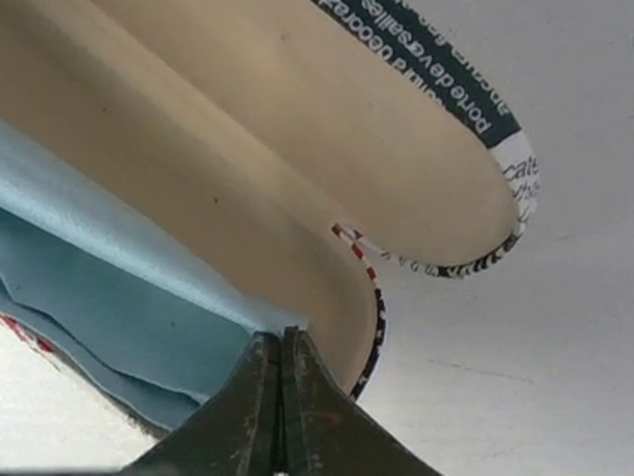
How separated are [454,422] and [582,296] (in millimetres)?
42

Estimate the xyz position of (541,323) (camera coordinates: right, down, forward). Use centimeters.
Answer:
(5.0, 2.0, 16.6)

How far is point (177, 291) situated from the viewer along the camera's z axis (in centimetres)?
14.0

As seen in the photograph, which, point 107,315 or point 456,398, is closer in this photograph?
point 107,315

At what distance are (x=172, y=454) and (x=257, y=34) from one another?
3.83 inches

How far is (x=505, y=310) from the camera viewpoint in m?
0.166

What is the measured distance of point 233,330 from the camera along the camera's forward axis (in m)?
0.147

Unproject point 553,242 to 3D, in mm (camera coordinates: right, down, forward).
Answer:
(51, 1, 161)

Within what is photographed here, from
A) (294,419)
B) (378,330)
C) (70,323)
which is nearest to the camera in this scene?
(294,419)

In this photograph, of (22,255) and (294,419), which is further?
(22,255)

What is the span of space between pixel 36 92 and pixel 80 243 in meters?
0.040

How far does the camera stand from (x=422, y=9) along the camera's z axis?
0.507ft

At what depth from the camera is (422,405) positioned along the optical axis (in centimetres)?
17.5

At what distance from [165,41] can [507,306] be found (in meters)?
0.096

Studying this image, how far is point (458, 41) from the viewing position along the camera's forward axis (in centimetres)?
15.5

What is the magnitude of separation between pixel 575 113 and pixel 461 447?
0.268 ft

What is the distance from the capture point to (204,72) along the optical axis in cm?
15.8

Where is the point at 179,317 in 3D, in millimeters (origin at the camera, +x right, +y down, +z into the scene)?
(-28, 17, 147)

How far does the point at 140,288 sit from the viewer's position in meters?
0.146

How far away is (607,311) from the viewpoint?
0.534 ft

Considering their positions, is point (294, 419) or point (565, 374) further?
point (565, 374)

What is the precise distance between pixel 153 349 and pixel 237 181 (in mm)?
41

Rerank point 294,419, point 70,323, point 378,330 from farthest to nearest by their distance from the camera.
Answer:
1. point 378,330
2. point 70,323
3. point 294,419
